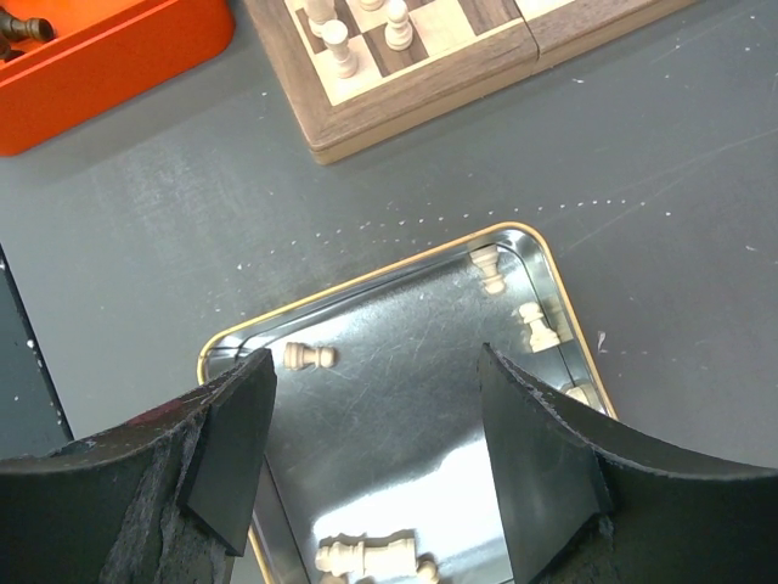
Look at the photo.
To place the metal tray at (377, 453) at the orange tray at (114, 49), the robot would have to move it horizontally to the left in the image.
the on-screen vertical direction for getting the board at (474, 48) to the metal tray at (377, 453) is down
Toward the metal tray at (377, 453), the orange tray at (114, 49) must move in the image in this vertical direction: down.
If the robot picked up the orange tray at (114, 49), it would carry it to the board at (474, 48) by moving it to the right in the frame.
